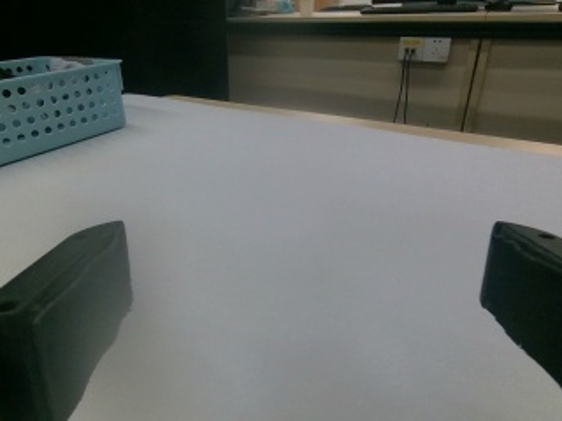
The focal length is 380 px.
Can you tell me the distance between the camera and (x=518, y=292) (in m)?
0.084

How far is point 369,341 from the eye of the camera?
0.602 feet

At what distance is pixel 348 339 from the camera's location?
18.5 centimetres

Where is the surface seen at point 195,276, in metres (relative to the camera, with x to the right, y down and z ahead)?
(-0.051, 0.040, 0.229)

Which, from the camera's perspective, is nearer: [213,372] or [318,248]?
[213,372]

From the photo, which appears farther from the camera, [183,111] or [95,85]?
[183,111]

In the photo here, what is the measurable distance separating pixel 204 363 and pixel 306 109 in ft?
5.206

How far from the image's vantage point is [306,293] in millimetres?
214

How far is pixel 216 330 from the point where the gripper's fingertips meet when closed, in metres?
0.103

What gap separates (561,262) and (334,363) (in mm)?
119

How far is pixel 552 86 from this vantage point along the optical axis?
4.043 ft

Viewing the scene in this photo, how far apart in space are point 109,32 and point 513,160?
3.018 ft

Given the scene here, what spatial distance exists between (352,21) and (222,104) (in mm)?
778

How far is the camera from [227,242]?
25.9 cm

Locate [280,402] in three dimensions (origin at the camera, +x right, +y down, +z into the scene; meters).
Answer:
(0.000, 0.080, 0.157)

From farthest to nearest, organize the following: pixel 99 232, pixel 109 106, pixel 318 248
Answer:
pixel 109 106 → pixel 318 248 → pixel 99 232

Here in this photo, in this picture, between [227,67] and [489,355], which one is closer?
[489,355]

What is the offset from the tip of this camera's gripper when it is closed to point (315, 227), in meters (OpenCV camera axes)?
(0.018, 0.006, 0.161)

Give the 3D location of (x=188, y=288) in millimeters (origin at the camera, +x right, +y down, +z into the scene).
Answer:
(-54, 45, 220)

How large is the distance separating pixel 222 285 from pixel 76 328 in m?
0.158

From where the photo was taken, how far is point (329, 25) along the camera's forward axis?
4.182 ft

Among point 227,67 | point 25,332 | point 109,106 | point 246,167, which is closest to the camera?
point 25,332

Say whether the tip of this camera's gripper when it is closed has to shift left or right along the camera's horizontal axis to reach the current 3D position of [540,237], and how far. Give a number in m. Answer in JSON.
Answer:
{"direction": "right", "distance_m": 0.050}

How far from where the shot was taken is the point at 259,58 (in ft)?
5.466

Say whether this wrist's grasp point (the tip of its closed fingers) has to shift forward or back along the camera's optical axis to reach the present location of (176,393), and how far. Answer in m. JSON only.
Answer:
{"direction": "forward", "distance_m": 0.049}

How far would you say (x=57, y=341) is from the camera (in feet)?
0.195

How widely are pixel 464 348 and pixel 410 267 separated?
0.199 feet
